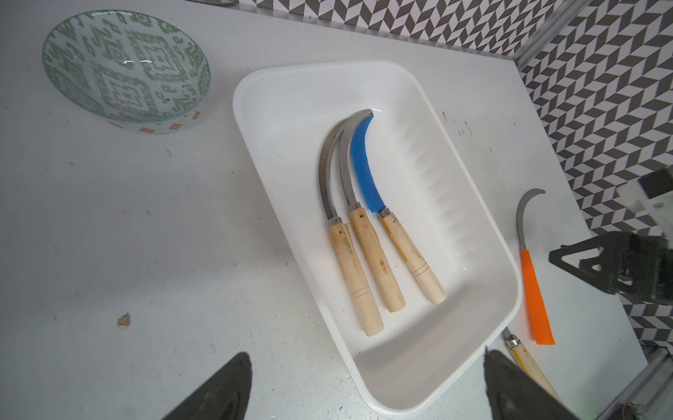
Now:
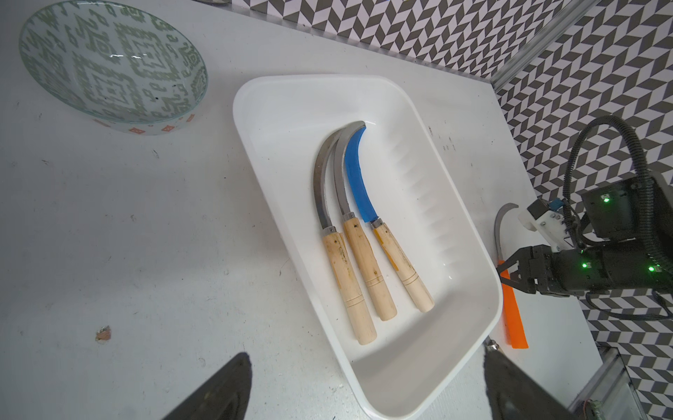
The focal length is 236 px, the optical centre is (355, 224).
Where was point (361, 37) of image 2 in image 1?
[369, 23]
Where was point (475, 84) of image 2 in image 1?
[496, 63]
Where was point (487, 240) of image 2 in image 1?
[506, 229]
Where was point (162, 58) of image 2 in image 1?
[171, 61]
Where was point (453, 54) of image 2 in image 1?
[470, 32]
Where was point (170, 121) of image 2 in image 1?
[176, 119]
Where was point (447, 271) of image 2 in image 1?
[462, 262]
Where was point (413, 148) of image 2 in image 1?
[423, 134]
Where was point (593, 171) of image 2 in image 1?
[636, 148]
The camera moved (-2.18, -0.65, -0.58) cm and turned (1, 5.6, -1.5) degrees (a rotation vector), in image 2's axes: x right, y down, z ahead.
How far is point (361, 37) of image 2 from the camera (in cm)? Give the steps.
In image 1: (369, 23)
Lens distortion: small, but non-square pixels can throw off triangulation
Estimated depth ≈ 47.0 cm
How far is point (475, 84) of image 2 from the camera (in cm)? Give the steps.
In image 1: (496, 63)
Lens distortion: small, but non-square pixels can throw off triangulation
Estimated depth ≈ 64.1 cm
